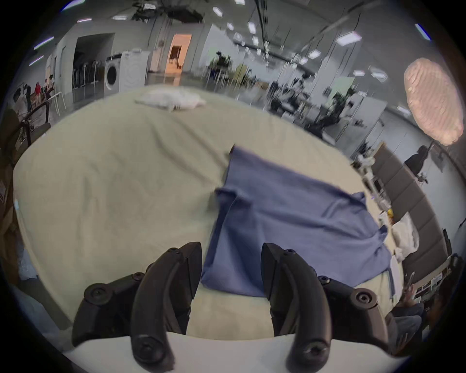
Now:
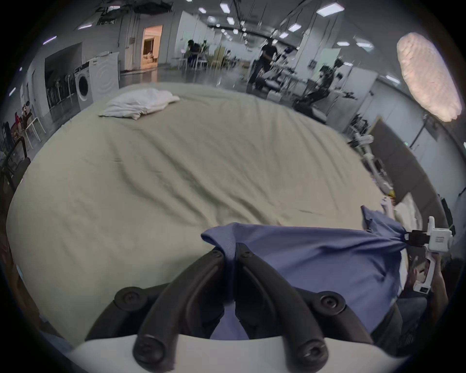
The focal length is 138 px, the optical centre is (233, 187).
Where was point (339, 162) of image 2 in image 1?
[337, 175]
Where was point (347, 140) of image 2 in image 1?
[351, 162]
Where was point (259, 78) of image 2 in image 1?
[275, 100]
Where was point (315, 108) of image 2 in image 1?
[325, 133]
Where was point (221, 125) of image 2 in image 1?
[241, 129]
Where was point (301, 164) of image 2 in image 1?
[303, 168]
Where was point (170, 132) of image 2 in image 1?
[201, 125]
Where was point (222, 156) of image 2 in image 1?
[240, 149]
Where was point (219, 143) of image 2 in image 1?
[238, 140]
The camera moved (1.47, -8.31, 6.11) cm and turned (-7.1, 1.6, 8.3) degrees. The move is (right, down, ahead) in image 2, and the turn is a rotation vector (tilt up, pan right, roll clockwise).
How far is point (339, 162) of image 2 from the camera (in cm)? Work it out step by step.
Same point in image 1: (337, 175)
Lens distortion: too large to triangulate
Estimated depth ~ 45.9 cm
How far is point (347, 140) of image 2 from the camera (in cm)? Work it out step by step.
Same point in image 1: (351, 162)
Lens distortion: too large to triangulate
Estimated depth ~ 75.6 cm
